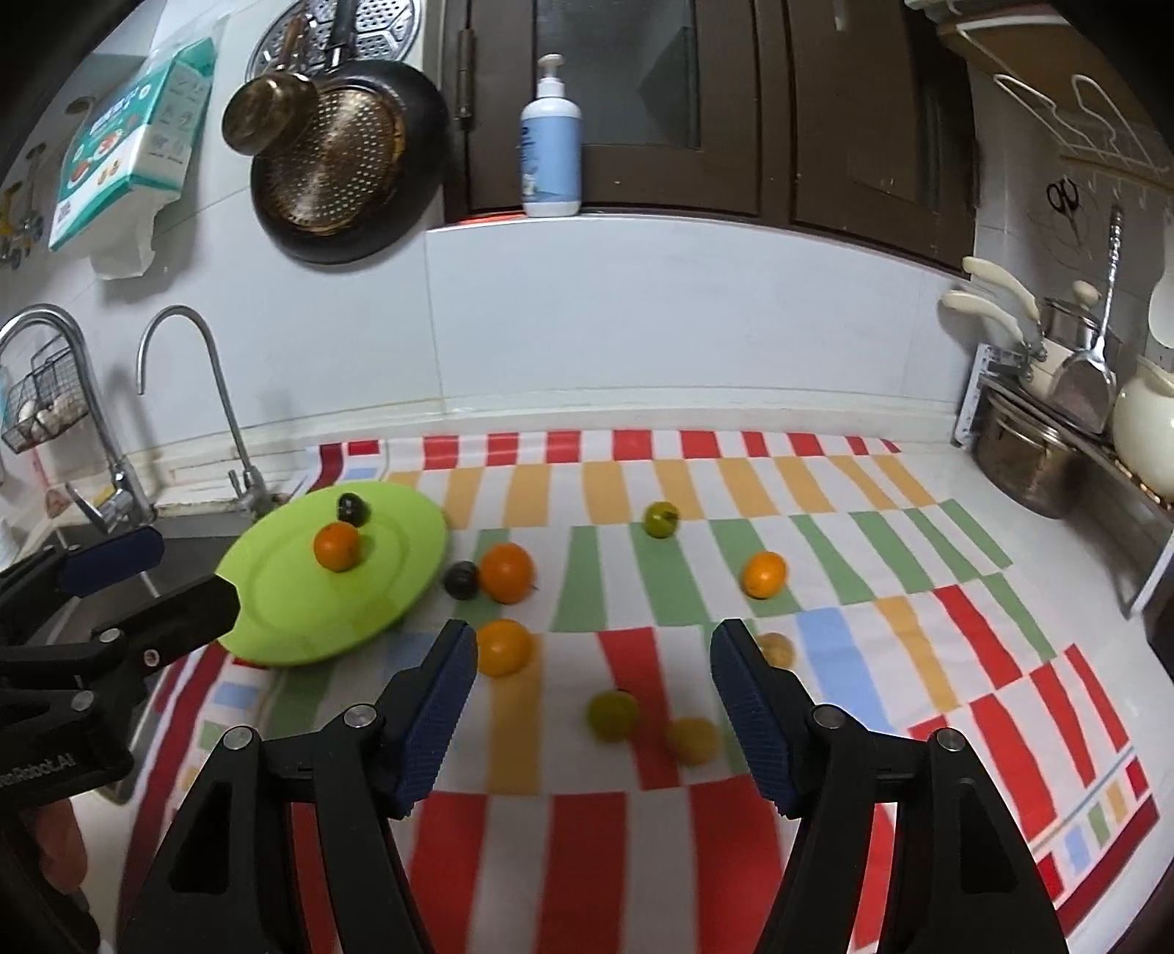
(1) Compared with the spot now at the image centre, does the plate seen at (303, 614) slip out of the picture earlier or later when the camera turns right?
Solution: Earlier
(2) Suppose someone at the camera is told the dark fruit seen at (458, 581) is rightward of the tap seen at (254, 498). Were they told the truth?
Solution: Yes
